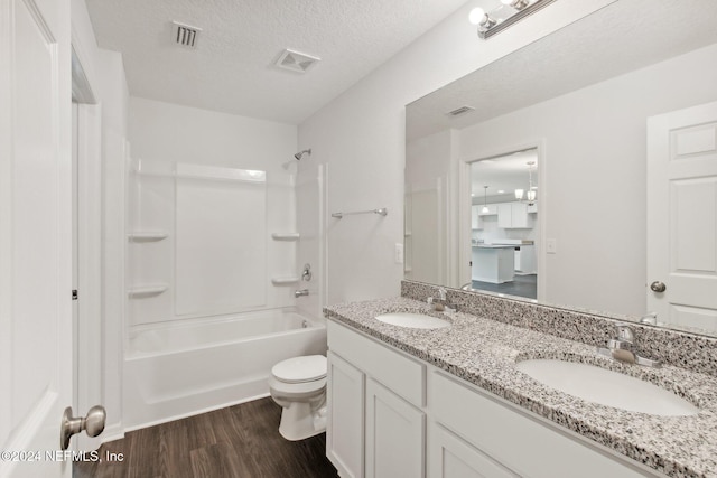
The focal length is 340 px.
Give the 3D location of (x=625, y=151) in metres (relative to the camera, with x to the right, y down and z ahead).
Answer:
(0.92, -0.30, 1.17)

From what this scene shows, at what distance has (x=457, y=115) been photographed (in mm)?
1793

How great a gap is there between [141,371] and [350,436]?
160 cm

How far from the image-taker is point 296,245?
3674 mm

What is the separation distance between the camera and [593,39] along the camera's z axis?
1271mm

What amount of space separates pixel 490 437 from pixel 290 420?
157 centimetres

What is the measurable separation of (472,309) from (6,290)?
164 cm

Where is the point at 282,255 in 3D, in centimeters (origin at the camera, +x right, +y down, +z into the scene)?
(-81, 18, 361)

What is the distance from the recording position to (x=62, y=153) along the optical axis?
26.2 inches

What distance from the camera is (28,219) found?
519 millimetres

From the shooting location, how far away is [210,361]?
2.50 m

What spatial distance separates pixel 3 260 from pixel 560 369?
1.38m

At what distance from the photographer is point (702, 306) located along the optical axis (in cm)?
102

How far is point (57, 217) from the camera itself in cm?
64

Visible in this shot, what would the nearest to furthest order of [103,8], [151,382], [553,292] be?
[553,292] → [103,8] → [151,382]

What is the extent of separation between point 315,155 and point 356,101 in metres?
0.82

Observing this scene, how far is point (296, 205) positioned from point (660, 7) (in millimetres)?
3055

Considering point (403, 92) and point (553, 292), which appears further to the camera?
point (403, 92)

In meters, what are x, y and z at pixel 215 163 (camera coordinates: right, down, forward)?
(-1.37, -0.72, 3.25)

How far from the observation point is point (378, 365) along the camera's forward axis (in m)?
1.39

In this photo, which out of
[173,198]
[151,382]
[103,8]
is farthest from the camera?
[173,198]

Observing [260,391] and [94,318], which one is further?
[260,391]

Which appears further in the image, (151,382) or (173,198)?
(173,198)
